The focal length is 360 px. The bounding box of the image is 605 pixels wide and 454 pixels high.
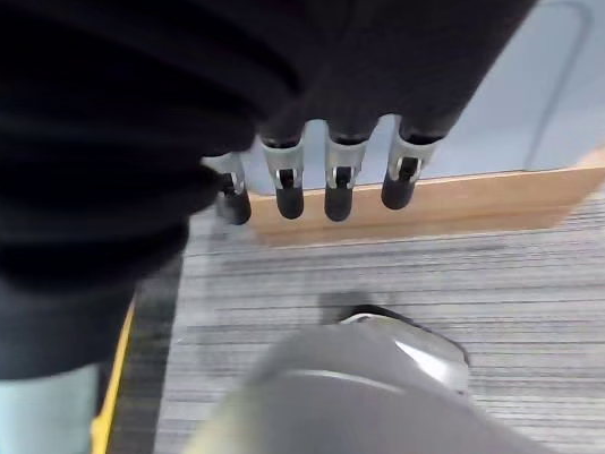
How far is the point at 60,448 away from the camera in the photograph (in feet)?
0.468

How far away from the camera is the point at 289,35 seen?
67 millimetres

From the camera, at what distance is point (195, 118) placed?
0.219 feet

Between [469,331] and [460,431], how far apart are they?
44.1 centimetres

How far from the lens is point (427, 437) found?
15.7cm

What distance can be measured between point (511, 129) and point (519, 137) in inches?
0.83

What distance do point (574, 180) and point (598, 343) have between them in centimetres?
24.9

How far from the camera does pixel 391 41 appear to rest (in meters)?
0.077

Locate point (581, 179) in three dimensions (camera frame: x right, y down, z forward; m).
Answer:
(0.356, -0.060, 0.474)

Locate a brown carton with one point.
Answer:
(441,199)

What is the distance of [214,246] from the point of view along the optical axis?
671 millimetres

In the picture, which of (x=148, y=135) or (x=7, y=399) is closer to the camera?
(x=148, y=135)

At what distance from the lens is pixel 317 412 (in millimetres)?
158

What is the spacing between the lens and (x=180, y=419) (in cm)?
57.0

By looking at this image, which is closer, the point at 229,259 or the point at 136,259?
the point at 136,259

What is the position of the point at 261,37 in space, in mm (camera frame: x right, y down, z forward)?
(-7, -33, 63)

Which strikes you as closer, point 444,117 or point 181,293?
point 444,117

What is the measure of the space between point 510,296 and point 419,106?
57.2 centimetres
